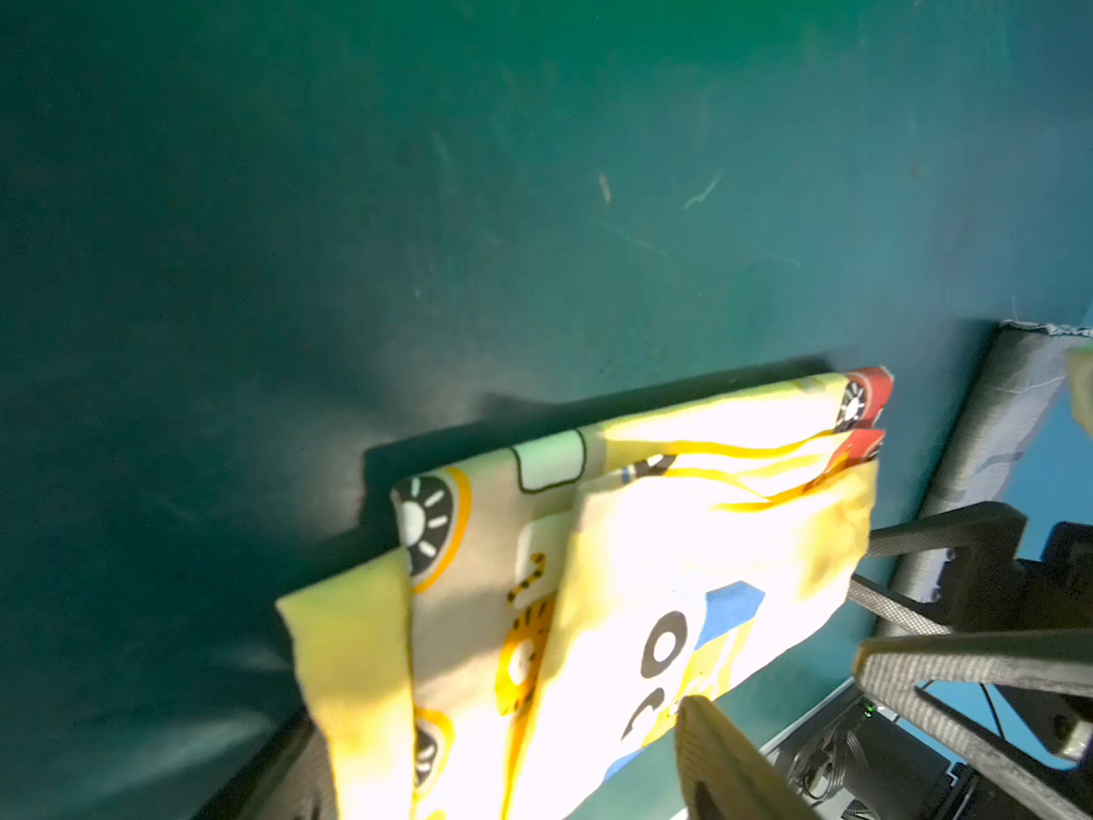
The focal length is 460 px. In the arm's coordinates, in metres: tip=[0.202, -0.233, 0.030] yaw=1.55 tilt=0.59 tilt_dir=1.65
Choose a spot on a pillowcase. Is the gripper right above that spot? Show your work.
Pillowcase: at (608, 568)
Going straight down, the gripper lands at: (495, 656)
Gap right in the image ≈ 0.029 m
Gap up in the image ≈ 0.012 m
Image right, in the arm's axes = (cos(yaw), sin(yaw)) = (cos(1.55), sin(1.55)) = (0.021, 1.000)
Image up, in the arm's axes = (-sin(yaw), cos(yaw)) = (-1.000, 0.021)
Move = gap right · image right + gap up · image up = 0.029 · (0.021, 1.000) + 0.012 · (-1.000, 0.021) = (-0.011, 0.029) m
New position = tip + move = (0.202, -0.233) + (-0.011, 0.029) = (0.191, -0.204) m
Distance to move = √((-0.011)² + 0.029²) = 0.031 m
Lined up (within 0.02 m)? 0.031 ≥ 0.02, so no
